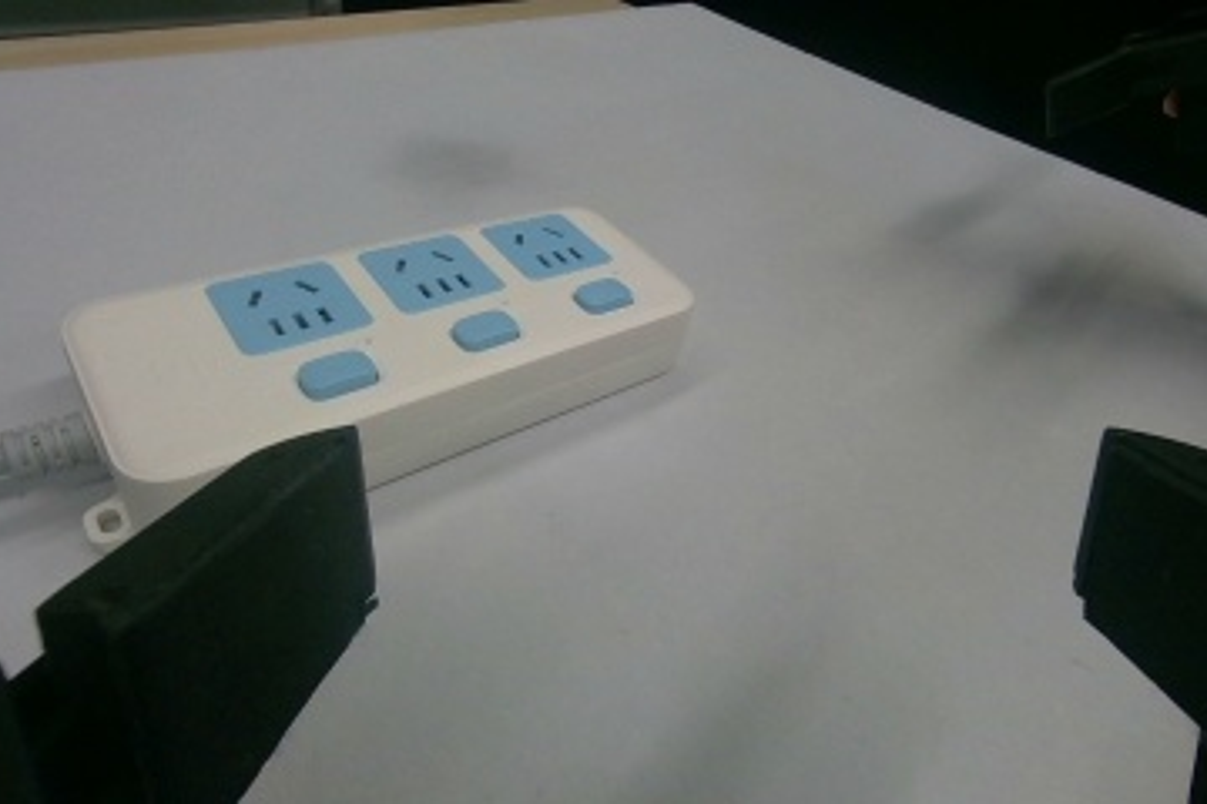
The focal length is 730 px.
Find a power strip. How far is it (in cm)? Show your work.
Location: (434, 340)
Edges: (96, 426), (688, 291)
Size in the image = sqrt((688 - 96)^2 + (426 - 291)^2) = 607 px
Real size: about 16.4 cm
Depth = focal length * real size / size in the image = 730 * 16.4 / 607 = 19.7 cm
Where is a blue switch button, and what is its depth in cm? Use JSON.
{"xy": [605, 293], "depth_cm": 23.1}
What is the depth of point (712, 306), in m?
0.294
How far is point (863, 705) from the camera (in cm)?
17.8
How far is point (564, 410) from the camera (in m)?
0.230
